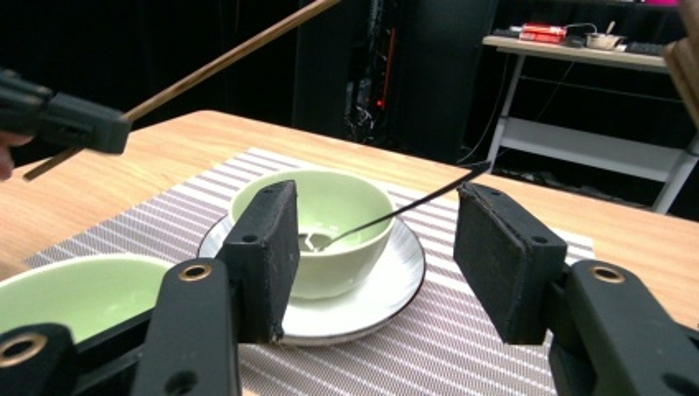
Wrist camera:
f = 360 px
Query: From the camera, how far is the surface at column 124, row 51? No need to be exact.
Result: about 114 centimetres
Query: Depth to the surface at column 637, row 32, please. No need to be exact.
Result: about 150 centimetres
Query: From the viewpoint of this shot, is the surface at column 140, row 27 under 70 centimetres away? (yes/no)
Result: no
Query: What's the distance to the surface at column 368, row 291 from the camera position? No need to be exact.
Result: about 29 centimetres
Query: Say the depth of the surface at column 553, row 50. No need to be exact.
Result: about 121 centimetres
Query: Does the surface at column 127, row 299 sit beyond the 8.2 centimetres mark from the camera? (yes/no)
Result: yes
